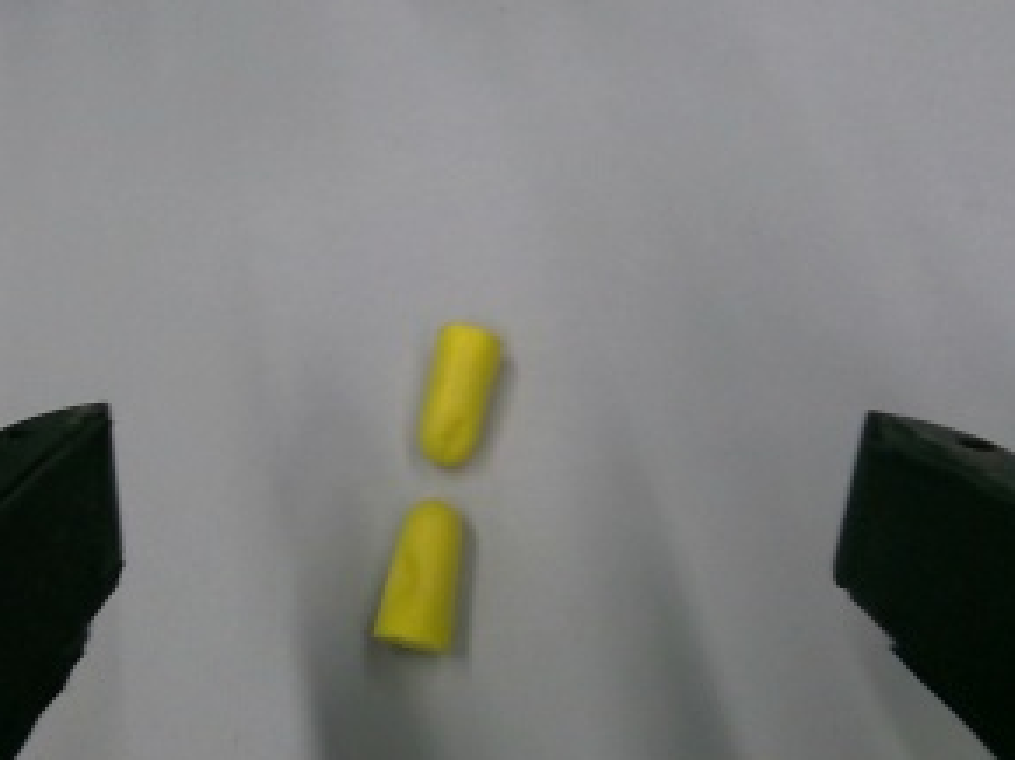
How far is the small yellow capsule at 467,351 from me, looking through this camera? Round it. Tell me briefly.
Roughly 14 cm.
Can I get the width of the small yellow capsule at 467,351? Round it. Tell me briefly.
1 cm or so.
